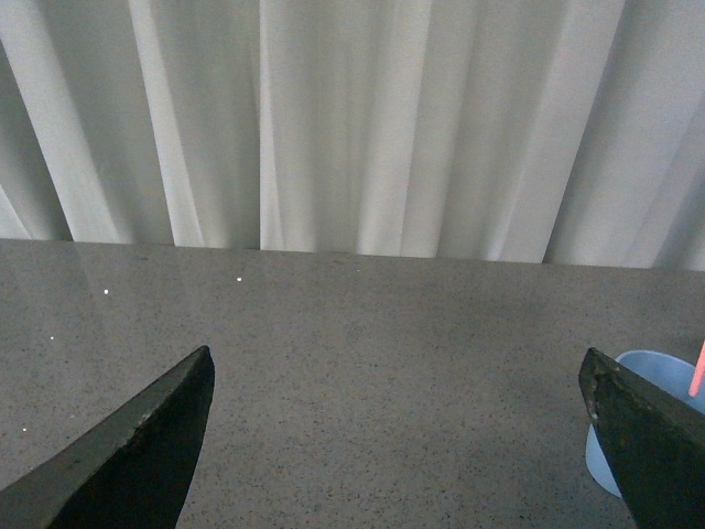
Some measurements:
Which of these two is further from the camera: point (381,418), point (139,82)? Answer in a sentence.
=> Of point (381,418) and point (139,82), the camera is farther from point (139,82).
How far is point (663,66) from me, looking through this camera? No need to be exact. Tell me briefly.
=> The distance between the lens and point (663,66) is 505 millimeters.
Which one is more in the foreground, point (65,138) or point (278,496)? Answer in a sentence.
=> Comparing point (65,138) with point (278,496), the nearer to the camera is point (278,496).
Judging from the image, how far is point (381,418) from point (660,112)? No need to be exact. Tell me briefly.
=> Point (381,418) and point (660,112) sit about 495 millimeters from each other.
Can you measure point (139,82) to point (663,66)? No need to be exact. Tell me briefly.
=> From point (139,82) to point (663,66) it is 635 millimeters.
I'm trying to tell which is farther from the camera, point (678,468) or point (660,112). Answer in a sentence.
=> Out of point (678,468) and point (660,112), the one further from the camera is point (660,112).
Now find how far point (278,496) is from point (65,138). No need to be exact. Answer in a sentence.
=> Measured point to point, point (65,138) and point (278,496) are 533 millimeters apart.
